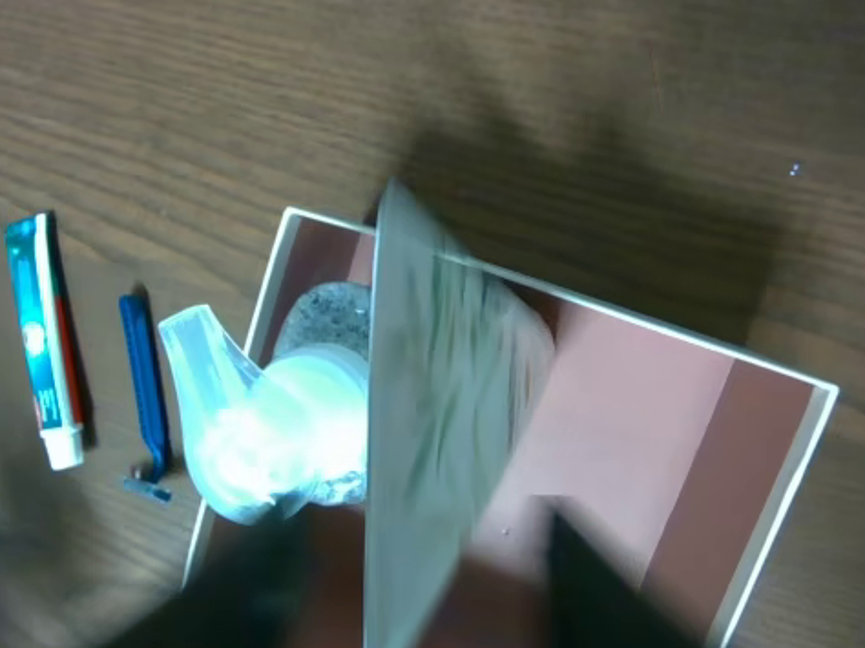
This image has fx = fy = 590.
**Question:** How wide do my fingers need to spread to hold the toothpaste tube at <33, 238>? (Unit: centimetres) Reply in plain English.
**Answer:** Measured across, the toothpaste tube at <33, 238> comes to 2.5 centimetres.

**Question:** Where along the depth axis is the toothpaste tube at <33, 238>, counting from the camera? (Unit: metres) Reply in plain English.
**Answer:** The camera sees the toothpaste tube at <33, 238> at a depth of 0.339 metres.

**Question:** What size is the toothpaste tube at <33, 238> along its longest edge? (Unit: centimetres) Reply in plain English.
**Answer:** At its longest, the toothpaste tube at <33, 238> measures roughly 14.7 centimetres.

